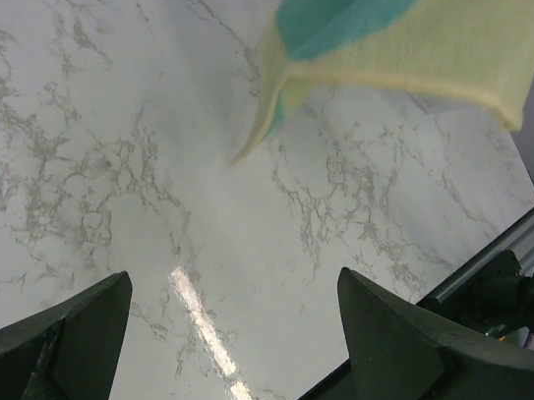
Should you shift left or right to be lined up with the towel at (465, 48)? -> right
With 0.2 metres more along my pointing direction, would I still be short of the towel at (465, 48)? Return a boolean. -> false
